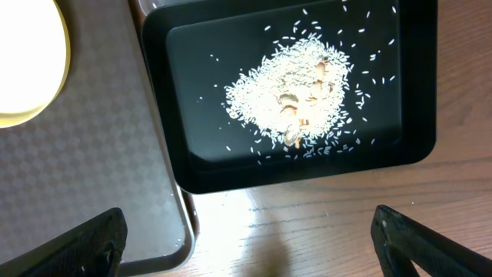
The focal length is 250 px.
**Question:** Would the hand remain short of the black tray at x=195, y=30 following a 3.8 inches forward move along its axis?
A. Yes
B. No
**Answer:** A.

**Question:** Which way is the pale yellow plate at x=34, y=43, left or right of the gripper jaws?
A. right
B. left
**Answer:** B.

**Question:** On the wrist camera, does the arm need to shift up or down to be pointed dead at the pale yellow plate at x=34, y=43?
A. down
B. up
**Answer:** B.

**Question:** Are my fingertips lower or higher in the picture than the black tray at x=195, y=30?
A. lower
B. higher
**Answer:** A.

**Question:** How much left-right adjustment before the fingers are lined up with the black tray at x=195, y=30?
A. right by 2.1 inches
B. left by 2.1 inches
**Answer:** B.

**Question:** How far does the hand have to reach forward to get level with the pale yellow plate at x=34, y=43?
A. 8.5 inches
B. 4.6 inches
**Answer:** A.

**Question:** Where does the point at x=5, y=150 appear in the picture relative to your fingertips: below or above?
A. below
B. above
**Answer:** B.

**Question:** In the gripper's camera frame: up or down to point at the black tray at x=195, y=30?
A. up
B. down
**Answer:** A.

